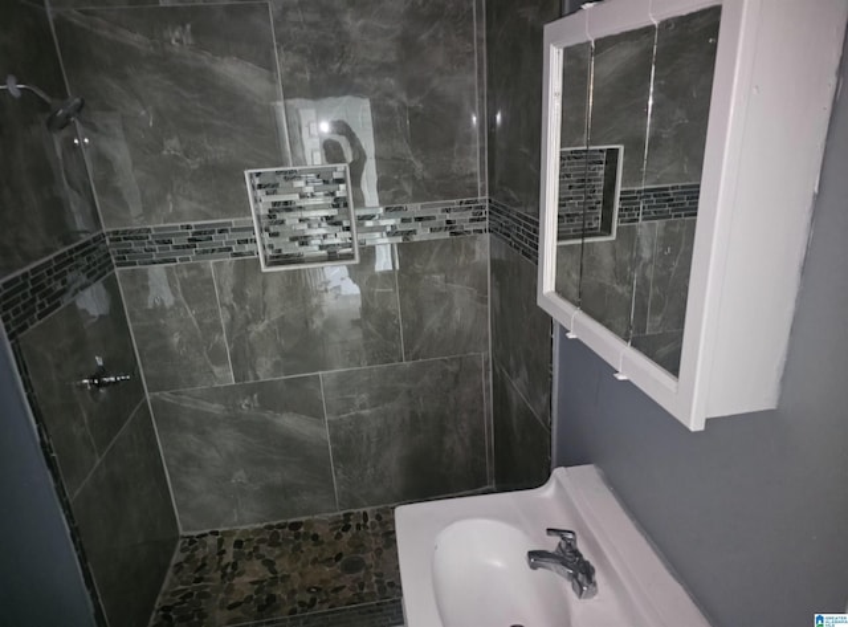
| the sink faucet located at 567,564 to point 35,316 dist | 1.29 m |
| distance point 504,511 to the mosaic tile inset square located at 302,215 | 1.11 m |
| farther item, the sink faucet located at 567,564 vs the mosaic tile inset square located at 302,215 | the mosaic tile inset square |
| camera distance point 35,316 minus point 567,204 | 0.27 m |
| Euclidean distance point 567,204 to point 563,101 | 0.19 m |
